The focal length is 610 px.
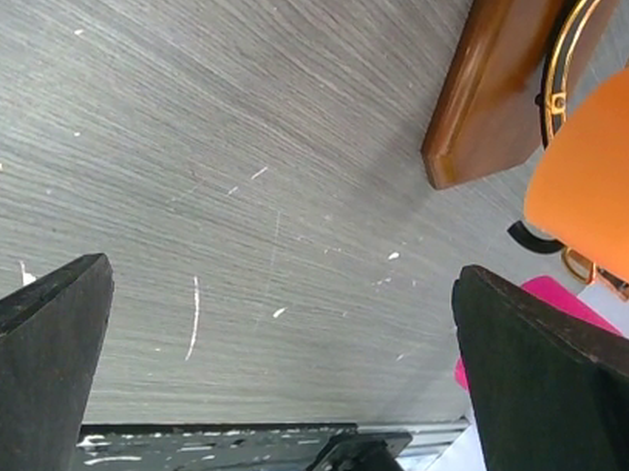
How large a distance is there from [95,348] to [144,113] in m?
0.152

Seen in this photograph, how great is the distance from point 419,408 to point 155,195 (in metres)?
0.581

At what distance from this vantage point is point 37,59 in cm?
21.9

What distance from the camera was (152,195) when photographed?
296 mm

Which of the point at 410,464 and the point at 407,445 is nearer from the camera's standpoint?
the point at 407,445

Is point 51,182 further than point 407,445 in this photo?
No

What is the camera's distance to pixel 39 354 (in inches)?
4.09

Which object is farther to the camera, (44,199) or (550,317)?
(44,199)

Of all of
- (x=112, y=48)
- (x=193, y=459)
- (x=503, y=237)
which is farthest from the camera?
(x=503, y=237)

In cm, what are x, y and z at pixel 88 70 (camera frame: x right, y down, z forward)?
(-9.0, -6.6, 23.3)

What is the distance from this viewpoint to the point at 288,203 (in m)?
0.363

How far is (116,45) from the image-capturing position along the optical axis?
9.20 inches

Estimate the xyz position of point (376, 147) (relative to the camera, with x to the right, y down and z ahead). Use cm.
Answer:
(3.8, -5.5, 37.9)

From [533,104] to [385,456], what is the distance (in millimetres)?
467

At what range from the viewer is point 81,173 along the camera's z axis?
0.263 meters

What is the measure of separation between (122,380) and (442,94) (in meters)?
0.269

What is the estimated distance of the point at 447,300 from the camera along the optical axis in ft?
1.996

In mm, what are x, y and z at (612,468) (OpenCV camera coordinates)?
(37, 29, 78)

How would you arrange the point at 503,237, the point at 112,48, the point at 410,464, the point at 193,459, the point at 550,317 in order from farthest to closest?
the point at 410,464
the point at 503,237
the point at 193,459
the point at 112,48
the point at 550,317

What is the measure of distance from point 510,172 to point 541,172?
0.258 m

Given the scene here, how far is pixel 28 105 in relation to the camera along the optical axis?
22.8 centimetres

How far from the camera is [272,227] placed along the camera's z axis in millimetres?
369

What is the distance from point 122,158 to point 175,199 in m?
0.043
